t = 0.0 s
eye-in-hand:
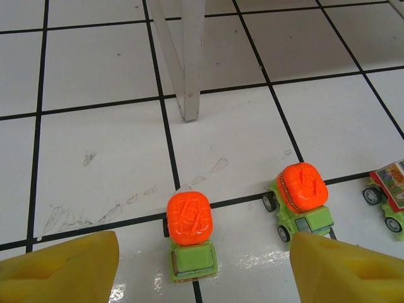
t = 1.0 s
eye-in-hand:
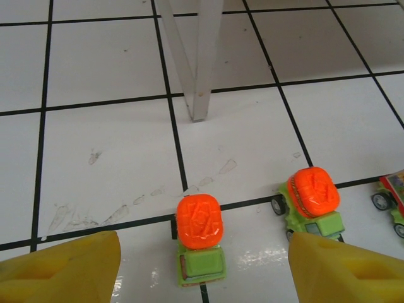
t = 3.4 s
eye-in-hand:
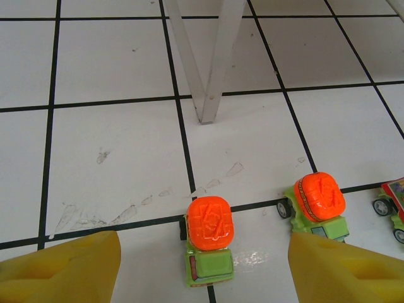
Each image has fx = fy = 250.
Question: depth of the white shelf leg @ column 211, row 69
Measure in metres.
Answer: about 0.150 m

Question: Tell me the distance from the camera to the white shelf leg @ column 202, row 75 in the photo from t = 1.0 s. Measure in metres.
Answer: about 0.155 m

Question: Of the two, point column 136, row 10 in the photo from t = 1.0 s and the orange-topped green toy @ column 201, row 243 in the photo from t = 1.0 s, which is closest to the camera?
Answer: the orange-topped green toy @ column 201, row 243 in the photo from t = 1.0 s

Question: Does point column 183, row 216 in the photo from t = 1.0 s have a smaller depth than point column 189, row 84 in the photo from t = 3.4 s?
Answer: yep

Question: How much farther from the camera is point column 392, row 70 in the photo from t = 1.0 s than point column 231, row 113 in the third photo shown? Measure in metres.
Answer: 0.035 m

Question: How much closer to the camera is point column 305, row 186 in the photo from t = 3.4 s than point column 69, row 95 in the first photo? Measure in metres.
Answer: 0.054 m

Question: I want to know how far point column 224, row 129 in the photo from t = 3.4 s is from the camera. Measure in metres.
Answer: about 0.205 m

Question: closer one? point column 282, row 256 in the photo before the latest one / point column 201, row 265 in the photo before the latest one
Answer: point column 201, row 265 in the photo before the latest one

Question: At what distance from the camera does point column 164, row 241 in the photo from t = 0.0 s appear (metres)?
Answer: about 0.165 m

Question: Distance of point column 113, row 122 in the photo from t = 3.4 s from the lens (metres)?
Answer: about 0.195 m

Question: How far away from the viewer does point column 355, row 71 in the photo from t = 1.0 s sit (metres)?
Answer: about 0.243 m

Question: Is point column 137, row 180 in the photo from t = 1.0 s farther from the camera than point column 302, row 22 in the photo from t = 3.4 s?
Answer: nope

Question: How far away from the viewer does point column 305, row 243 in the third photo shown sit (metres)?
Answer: about 0.080 m

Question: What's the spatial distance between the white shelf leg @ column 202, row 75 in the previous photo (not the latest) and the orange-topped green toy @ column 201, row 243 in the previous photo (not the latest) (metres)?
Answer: about 0.099 m

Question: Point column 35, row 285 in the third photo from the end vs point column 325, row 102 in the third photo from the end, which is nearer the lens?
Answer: point column 35, row 285 in the third photo from the end

